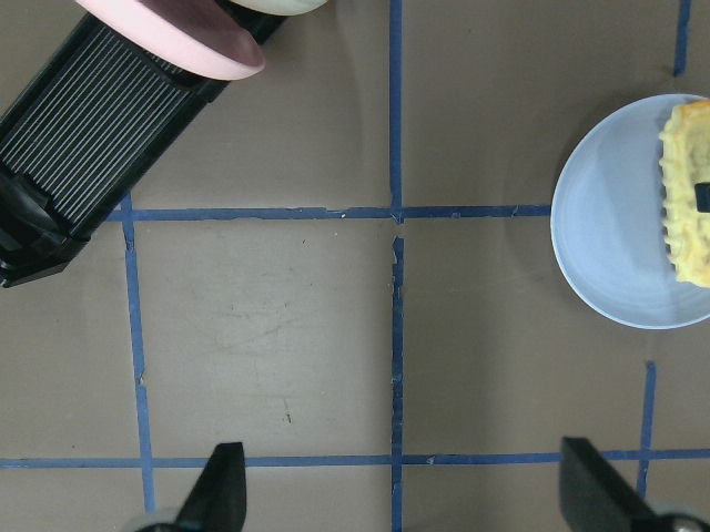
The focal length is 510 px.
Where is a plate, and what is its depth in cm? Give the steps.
Location: (607, 218)
Edge pixels: (624, 108), (632, 326)
Size in pixels = sqrt((632 - 624)^2 + (326 - 108)^2) = 218 px
Actual size ≈ 19.0 cm
Depth = focal length * actual size / size in pixels = 510 * 19.0 / 218 = 44.4 cm
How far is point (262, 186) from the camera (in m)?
0.455
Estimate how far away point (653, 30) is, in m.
0.436
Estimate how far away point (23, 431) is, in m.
0.495
